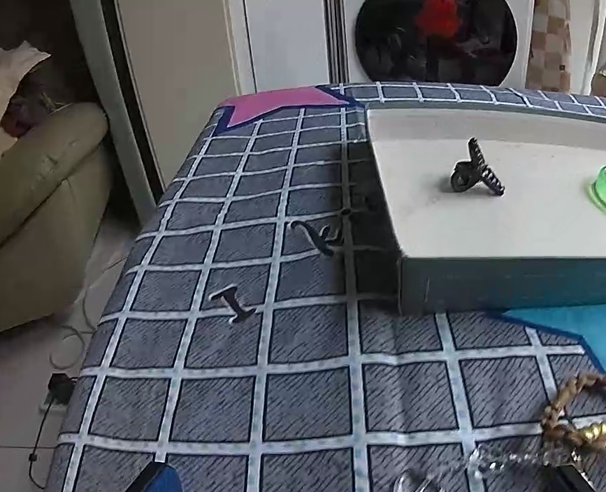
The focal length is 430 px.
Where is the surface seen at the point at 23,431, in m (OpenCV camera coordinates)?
(-0.688, 0.387, 0.805)

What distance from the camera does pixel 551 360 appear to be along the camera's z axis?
16.7 cm

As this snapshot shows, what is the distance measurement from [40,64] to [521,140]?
1.14 metres

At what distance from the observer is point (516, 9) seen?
108.5 centimetres

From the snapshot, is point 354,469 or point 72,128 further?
point 72,128

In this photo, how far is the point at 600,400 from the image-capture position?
146 mm

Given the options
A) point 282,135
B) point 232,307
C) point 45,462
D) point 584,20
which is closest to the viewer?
point 232,307

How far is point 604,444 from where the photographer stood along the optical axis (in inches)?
4.91

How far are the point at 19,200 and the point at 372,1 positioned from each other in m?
1.03

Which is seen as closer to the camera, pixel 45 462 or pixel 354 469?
pixel 354 469

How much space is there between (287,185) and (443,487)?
23.7cm

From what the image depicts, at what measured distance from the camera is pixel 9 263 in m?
0.82

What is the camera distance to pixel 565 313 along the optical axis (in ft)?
0.62

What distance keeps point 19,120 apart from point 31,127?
0.04 meters

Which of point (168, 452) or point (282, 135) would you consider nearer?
point (168, 452)

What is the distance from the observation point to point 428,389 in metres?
0.17

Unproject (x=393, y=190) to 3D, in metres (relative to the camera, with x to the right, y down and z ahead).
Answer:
(0.061, -0.039, 0.290)

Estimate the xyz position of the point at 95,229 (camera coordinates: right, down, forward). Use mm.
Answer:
(-519, -64, 999)

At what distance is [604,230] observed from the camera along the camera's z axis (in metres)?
0.23

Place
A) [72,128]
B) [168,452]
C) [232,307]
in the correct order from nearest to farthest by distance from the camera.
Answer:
[168,452]
[232,307]
[72,128]

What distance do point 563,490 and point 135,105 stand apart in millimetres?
1157

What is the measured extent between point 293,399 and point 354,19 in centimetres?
123.4

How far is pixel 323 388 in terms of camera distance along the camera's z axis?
0.17m
